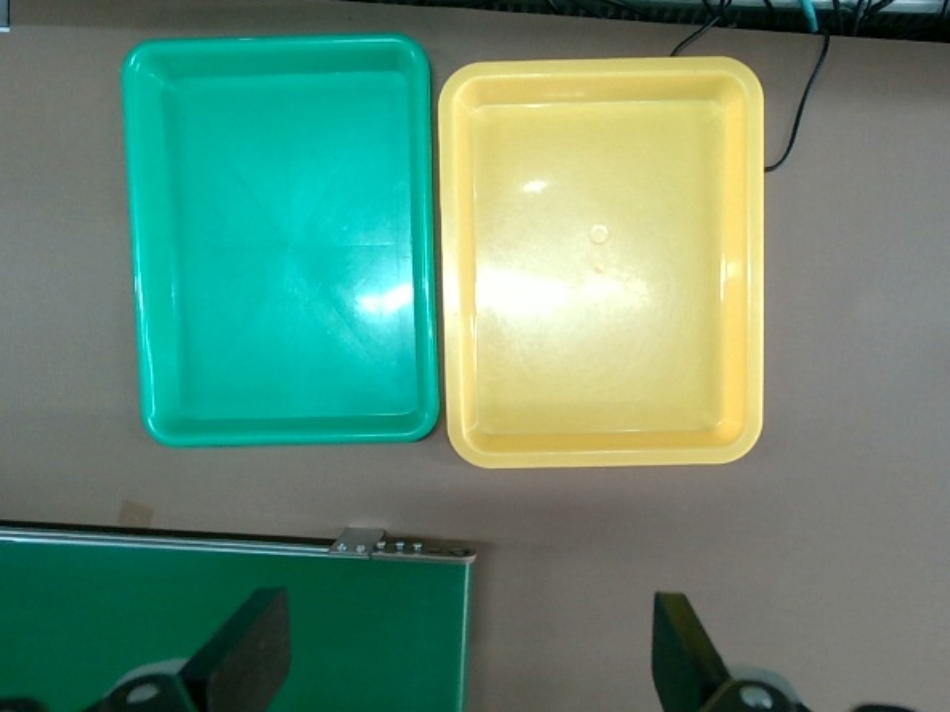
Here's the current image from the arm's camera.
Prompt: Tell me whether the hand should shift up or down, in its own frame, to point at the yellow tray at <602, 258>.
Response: up

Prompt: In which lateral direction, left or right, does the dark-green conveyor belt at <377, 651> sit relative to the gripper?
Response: left

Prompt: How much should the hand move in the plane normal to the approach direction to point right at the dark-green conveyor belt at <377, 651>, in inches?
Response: 3.8 left and 7.6 down

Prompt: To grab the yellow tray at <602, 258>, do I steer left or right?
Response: right

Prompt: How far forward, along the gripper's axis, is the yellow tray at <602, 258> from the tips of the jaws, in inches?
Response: 15.3

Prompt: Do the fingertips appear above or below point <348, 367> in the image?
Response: below

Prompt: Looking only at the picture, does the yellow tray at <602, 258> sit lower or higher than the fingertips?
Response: higher

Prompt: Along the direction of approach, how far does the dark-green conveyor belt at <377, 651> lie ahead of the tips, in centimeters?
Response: 30.7

